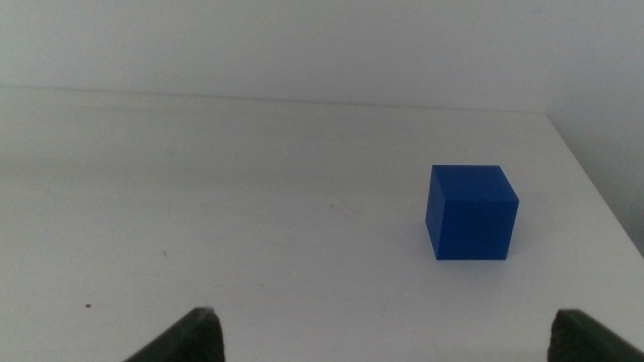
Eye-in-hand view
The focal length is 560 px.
Along the gripper's pointing direction, the blue cube lies ahead of the fingertips by 25.4cm.
The lateral move that lines the hand up with the blue cube is 6.9cm to the right.
